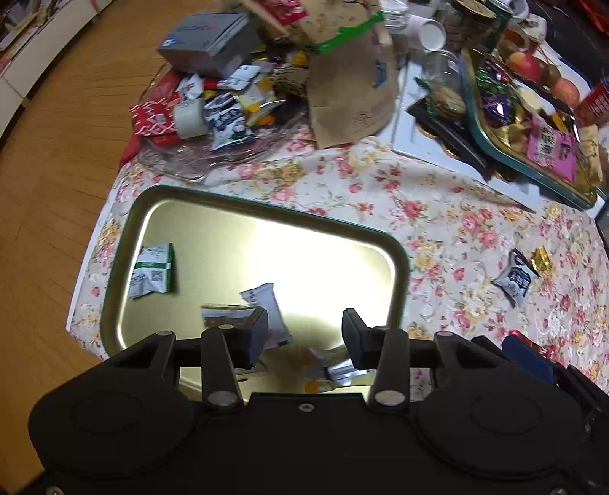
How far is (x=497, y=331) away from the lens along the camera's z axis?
0.904ft

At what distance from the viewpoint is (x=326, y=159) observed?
1.014 ft

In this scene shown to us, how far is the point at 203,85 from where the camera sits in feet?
1.01

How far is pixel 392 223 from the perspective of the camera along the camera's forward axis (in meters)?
0.31

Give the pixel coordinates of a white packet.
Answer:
(274,322)

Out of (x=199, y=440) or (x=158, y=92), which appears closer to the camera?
(x=199, y=440)

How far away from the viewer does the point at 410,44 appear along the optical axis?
309 mm

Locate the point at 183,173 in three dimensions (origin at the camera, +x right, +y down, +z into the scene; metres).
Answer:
(-0.140, -0.084, 0.292)

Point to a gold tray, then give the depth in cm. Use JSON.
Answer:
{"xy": [400, 267], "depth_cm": 28.6}

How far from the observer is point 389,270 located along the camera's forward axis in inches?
11.54

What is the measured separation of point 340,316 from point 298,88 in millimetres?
267

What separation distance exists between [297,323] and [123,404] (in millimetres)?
238

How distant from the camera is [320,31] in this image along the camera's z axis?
0.21m

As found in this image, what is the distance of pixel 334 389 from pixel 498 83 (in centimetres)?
43.7

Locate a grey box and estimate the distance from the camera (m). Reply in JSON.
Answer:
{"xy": [206, 38], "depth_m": 0.256}

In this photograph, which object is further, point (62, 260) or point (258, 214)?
point (62, 260)

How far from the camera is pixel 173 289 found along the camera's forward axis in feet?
0.95

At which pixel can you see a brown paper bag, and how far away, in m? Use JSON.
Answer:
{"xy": [350, 88], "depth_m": 0.270}

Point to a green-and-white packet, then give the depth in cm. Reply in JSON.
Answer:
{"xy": [152, 272], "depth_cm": 26.4}

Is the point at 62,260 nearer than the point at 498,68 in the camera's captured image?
No

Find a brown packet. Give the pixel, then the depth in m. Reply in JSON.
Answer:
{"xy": [225, 316], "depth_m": 0.264}

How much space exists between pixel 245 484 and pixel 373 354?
0.232 feet

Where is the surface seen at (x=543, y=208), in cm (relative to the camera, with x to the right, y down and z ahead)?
(33.5, -5.6, 29.7)
